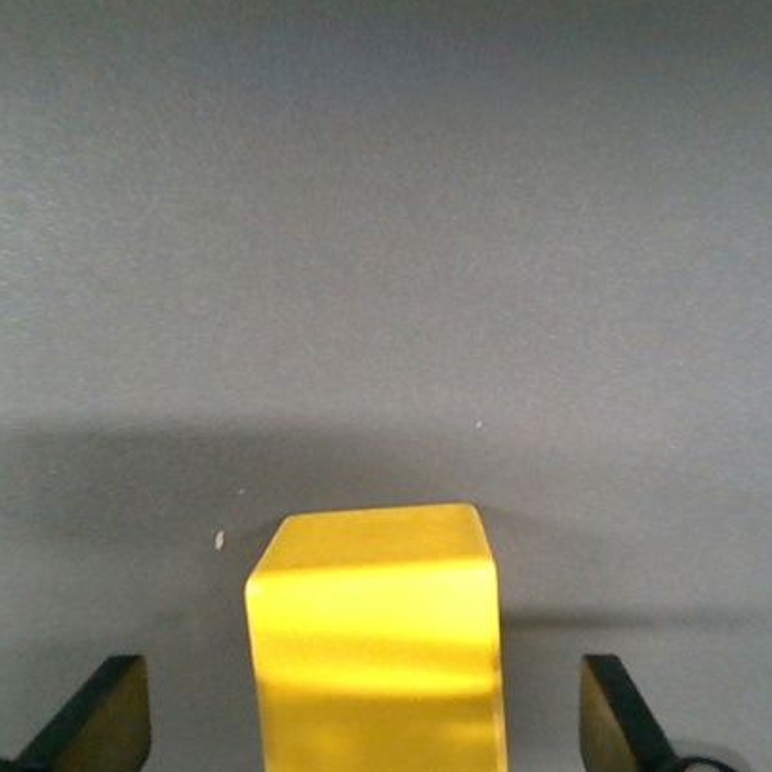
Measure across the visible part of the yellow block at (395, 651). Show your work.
Physical size ≈ 4.8 cm
Opposite edges: (254, 661), (499, 645)
Size in pixels = √((499 - 254)² + (661 - 645)²) = 246 px
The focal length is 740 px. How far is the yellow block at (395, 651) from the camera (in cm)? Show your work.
Distance from the camera = focal length × physical size / size in pixels = 740 × 4.8 / 246 = 14.4 cm
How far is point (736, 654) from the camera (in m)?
0.197
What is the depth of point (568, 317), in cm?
18.7
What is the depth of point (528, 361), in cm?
18.9
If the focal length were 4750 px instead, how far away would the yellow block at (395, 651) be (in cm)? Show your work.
Distance from the camera = focal length × physical size / size in pixels = 4750 × 4.8 / 246 = 92.7 cm
